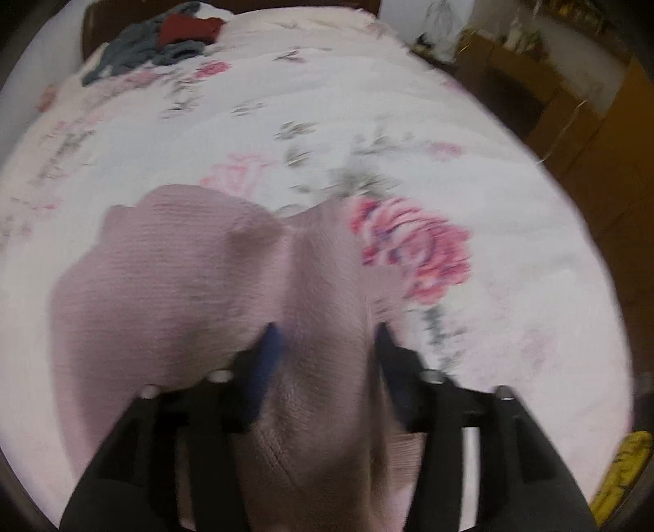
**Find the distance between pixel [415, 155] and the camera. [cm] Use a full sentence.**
Seen from the camera, pixel [415, 155] lies at a depth of 26.1 cm.

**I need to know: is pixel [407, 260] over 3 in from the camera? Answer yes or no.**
yes

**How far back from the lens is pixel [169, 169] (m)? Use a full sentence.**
Seen from the camera, pixel [169, 169] lies at a depth of 0.229 m.

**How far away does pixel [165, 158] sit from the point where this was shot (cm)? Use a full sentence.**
Pixel [165, 158] sits 23.8 cm from the camera.

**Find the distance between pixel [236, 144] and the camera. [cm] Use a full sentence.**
The estimated depth of pixel [236, 144] from the camera is 24.7 cm.

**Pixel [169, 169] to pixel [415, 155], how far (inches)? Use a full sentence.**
Measured in 3D, the distance from pixel [169, 169] to pixel [415, 155] is 11.3 in.

